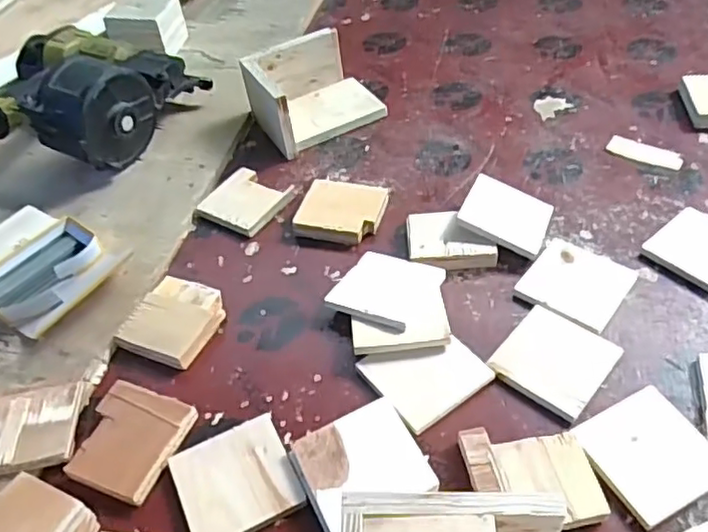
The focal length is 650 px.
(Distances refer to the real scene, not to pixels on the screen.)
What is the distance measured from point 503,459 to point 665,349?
0.648 ft

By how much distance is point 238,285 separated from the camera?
686 millimetres

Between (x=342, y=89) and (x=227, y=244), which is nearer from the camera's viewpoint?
(x=227, y=244)

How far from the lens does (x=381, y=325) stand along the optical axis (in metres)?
0.60

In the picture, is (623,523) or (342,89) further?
(342,89)

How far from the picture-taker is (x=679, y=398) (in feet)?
1.80

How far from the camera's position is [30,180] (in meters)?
0.82

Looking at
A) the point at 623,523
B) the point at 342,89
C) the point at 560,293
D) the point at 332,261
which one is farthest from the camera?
the point at 342,89

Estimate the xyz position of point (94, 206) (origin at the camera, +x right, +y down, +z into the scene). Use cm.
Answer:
(-31.3, -7.2, 78.1)

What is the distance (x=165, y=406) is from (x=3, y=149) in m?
0.49

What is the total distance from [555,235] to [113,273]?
0.47 m

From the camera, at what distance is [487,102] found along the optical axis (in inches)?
34.20

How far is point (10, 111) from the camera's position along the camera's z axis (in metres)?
0.76

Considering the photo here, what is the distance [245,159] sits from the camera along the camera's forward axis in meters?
0.83

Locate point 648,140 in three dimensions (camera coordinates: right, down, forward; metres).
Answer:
(0.356, -0.152, 0.783)

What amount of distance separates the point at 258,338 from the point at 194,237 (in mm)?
172

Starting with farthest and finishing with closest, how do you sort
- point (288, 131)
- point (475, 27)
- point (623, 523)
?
point (475, 27), point (288, 131), point (623, 523)

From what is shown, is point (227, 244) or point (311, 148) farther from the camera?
point (311, 148)

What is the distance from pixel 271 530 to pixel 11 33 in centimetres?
93.2

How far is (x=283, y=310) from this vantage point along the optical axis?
0.66m

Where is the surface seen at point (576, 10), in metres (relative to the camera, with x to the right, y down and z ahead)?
(0.342, -0.393, 0.995)

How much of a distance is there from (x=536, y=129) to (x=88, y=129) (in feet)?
1.78

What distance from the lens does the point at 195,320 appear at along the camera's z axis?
63.1cm
